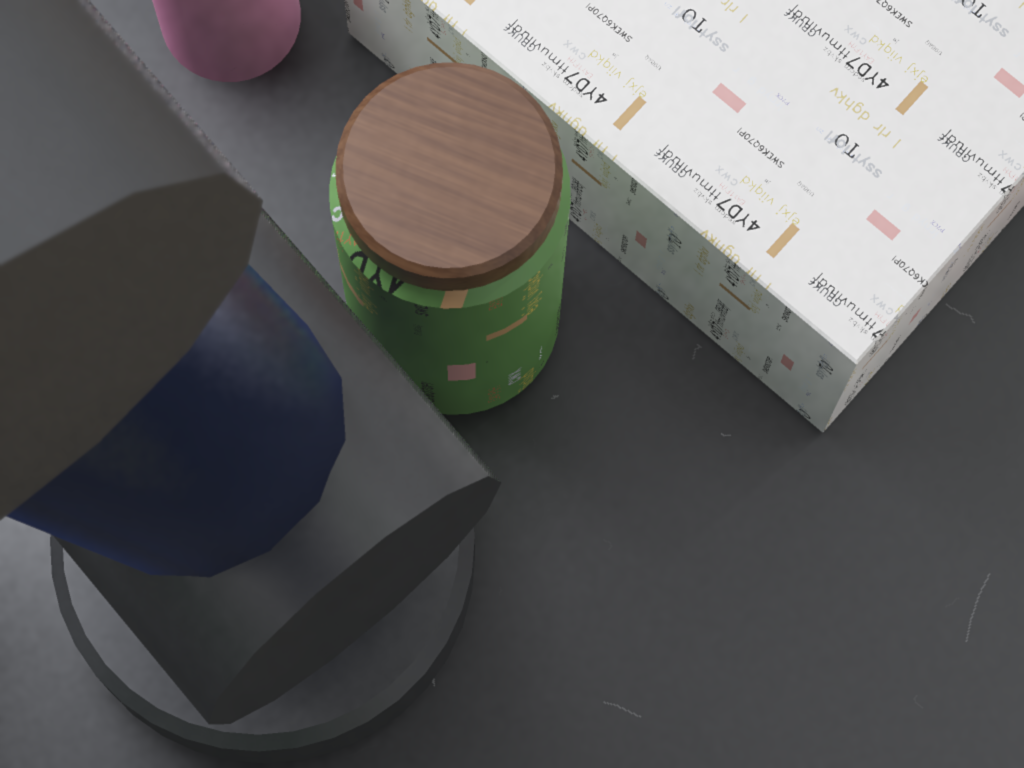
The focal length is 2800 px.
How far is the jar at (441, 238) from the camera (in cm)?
70.3
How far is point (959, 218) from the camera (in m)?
0.75
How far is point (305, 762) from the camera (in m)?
0.79
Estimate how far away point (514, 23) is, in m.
0.76
